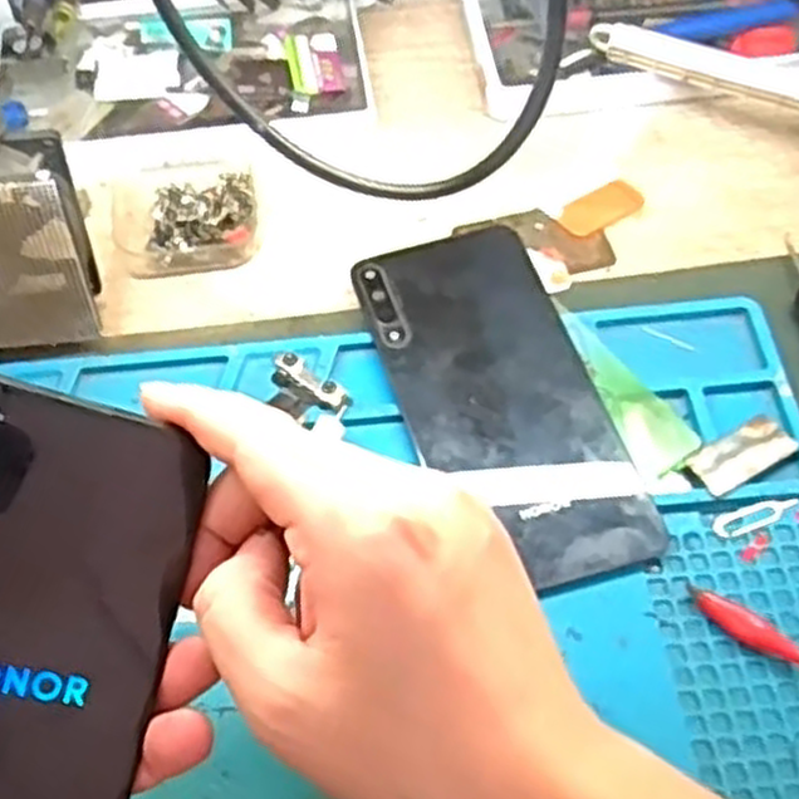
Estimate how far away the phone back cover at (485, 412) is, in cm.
36.6
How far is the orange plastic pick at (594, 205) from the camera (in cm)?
41.4
